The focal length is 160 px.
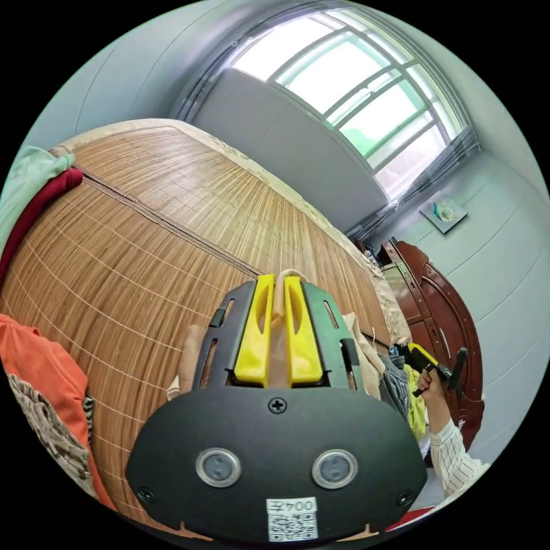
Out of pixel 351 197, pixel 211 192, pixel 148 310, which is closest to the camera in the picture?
pixel 148 310

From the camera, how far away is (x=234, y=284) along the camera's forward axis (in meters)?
0.395

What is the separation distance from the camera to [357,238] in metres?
2.241

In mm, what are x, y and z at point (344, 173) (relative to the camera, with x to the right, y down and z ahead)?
(850, -1359, 1699)

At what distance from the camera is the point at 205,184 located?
534mm

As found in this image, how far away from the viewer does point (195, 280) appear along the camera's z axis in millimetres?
329

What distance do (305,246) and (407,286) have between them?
1441mm

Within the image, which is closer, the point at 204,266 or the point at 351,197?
the point at 204,266

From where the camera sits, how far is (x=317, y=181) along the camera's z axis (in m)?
1.789

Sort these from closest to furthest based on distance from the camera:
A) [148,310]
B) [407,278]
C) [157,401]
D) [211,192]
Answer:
[157,401]
[148,310]
[211,192]
[407,278]

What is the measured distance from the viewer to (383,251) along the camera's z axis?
192.8 centimetres

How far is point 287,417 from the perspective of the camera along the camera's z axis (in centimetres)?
4.2

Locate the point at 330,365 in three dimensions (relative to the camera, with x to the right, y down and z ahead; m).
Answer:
(0.024, 0.038, 0.064)

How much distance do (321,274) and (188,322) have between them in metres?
0.597

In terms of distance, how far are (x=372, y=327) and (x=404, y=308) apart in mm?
882

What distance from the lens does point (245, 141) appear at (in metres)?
1.443

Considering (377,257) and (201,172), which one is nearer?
(201,172)

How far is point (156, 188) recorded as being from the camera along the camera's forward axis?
1.207ft

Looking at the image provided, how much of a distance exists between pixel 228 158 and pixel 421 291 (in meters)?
2.079

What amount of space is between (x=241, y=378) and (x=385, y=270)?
2123 mm

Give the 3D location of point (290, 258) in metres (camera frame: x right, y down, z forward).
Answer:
(0.053, -0.086, 0.630)

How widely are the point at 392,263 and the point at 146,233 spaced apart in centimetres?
221.5
